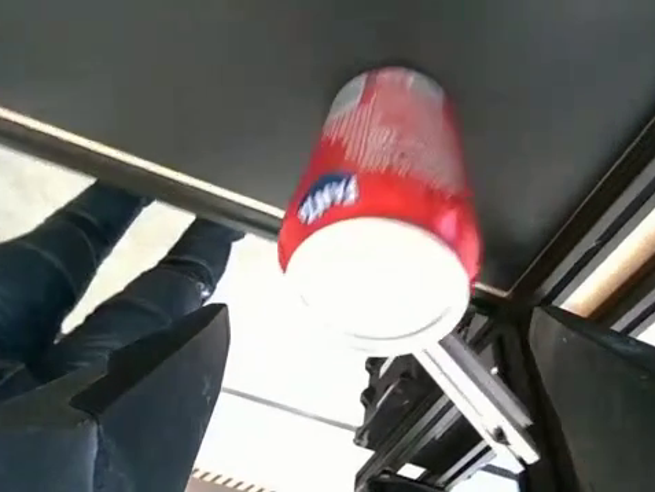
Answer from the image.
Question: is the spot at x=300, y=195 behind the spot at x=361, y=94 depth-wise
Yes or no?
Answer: no

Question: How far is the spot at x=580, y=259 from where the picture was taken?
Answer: 28.2 cm

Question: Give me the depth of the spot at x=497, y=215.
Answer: 28.0 cm

